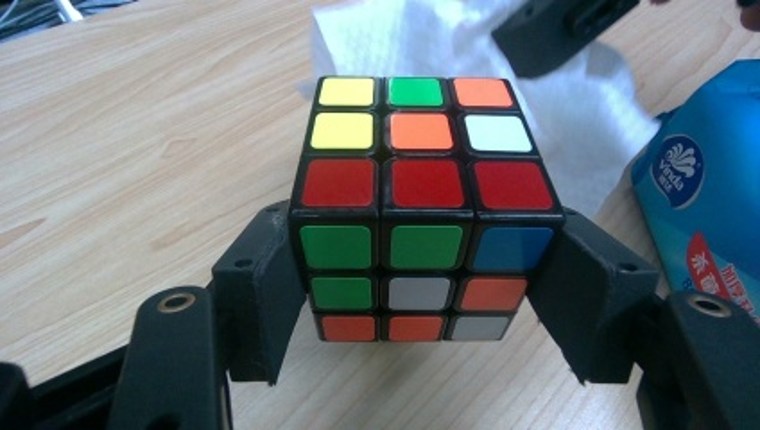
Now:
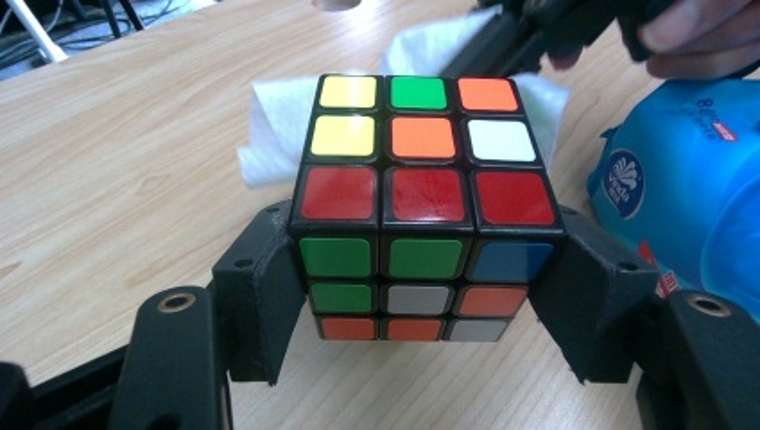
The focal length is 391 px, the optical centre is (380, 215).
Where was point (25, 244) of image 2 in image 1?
[50, 200]
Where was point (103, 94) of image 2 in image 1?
[128, 53]
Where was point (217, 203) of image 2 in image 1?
[245, 170]
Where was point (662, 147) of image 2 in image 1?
[728, 132]
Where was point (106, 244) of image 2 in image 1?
[131, 205]
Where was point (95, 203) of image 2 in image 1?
[120, 163]
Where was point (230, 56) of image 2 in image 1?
[259, 21]
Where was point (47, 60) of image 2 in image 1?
[66, 24]
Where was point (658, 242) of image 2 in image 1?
[716, 234]
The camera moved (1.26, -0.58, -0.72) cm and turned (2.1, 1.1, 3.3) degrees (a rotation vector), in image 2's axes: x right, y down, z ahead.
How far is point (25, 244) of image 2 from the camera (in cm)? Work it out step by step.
Same point in image 1: (50, 200)
Lens distortion: small
With the camera's turn undone = (50, 200) rotated by (-2.1, -1.1, -3.3) degrees = (37, 234)
Shift in x = 37 - 25 = 12 px
Pixels from centre = 37 - 380 = -343 px
Depth = (focal length * move right - pixels from centre * move ahead) / shift = (391 * 1.26 - (-343) * (-0.72)) / 12 = (492.66 - 246.96) / 12 = 245.7 / 12 = 20.5 cm
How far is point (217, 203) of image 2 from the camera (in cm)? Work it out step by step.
Same point in image 1: (245, 170)
Lens distortion: small
With the camera's turn undone = (245, 170) rotated by (-2.1, -1.1, -3.3) degrees = (235, 192)
Shift in x = 235 - 217 = 18 px
Pixels from centre = 235 - 380 = -145 px
Depth = (focal length * move right - pixels from centre * move ahead) / shift = (391 * 1.26 - (-145) * (-0.72)) / 18 = (492.66 - 104.4) / 18 = 388.26 / 18 = 21.6 cm
